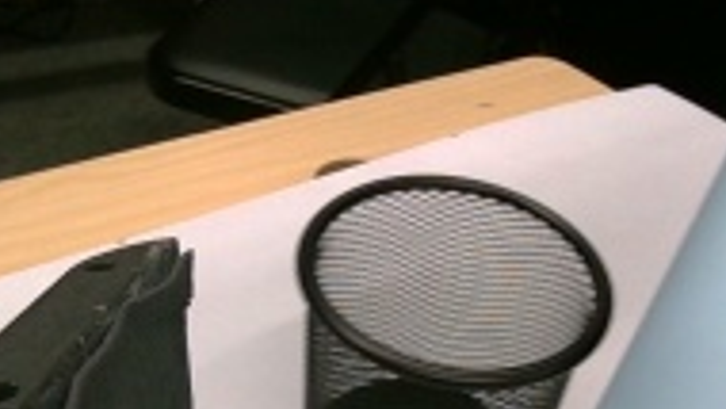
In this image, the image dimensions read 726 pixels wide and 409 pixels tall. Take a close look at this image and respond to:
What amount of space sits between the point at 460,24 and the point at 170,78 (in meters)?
0.433

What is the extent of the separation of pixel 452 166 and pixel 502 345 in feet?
0.659

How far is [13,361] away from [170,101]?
994 millimetres

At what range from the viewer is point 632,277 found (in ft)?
1.320

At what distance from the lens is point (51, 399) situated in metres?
0.072

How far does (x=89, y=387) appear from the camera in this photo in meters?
0.077

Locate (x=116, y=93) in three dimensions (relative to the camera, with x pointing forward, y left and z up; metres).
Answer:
(1.817, 0.511, 0.226)

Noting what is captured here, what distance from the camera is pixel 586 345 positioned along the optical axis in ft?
0.701

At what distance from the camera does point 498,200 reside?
26.7cm

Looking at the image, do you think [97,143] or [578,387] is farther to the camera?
[97,143]

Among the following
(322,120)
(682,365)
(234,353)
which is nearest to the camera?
(682,365)

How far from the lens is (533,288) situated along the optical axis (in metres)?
0.264

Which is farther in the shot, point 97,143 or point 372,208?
point 97,143

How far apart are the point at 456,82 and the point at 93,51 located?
153.0 cm

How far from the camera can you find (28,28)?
6.598ft

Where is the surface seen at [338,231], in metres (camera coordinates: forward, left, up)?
(0.255, 0.007, -0.009)

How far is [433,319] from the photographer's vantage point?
0.961 ft

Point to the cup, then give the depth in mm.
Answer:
(441, 391), 207 mm
